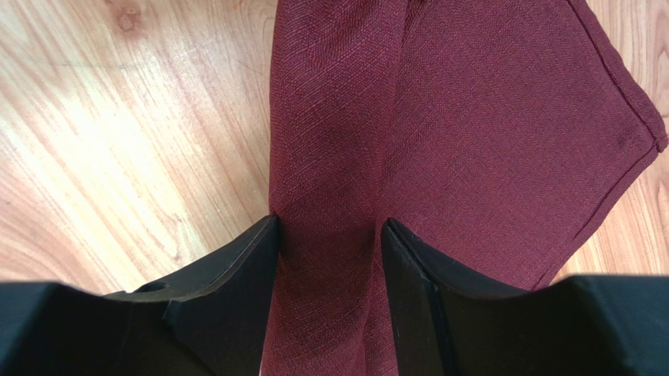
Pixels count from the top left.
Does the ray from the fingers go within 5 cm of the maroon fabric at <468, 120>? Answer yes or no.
no

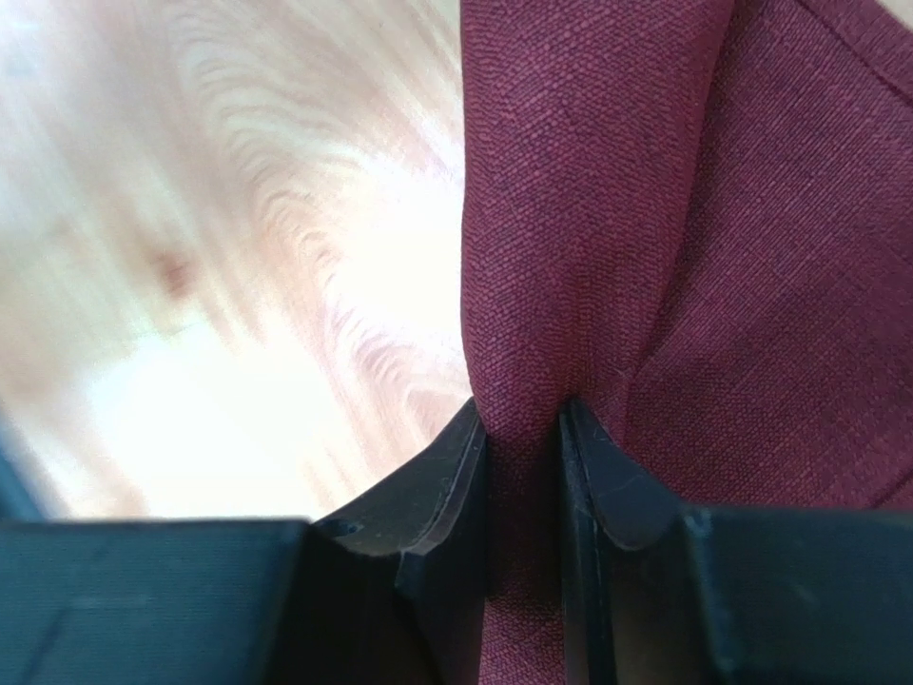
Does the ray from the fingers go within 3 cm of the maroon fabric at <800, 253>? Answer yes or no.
no

